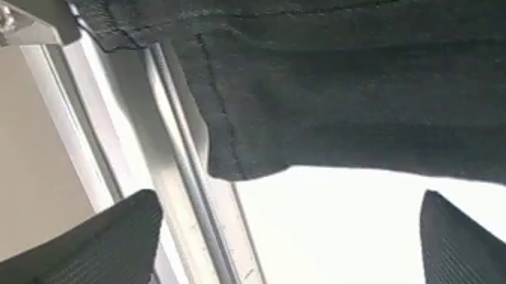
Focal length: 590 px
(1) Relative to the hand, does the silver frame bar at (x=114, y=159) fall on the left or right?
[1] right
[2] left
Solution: 2
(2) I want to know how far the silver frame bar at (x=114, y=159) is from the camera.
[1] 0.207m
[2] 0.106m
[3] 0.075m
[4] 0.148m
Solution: 1
